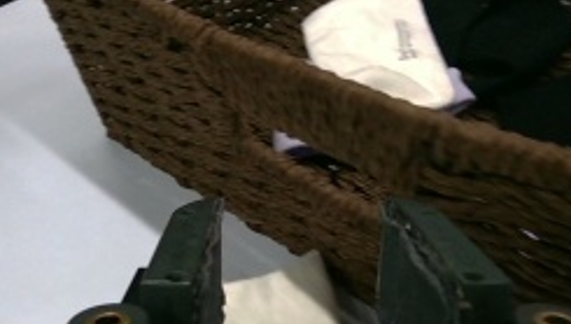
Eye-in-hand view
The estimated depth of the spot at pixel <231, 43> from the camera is 16.7 cm.
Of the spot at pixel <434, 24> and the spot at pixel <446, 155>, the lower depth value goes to the spot at pixel <446, 155>.
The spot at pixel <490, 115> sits 30.0 cm from the camera.
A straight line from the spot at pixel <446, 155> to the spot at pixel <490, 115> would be 18.8 cm long.
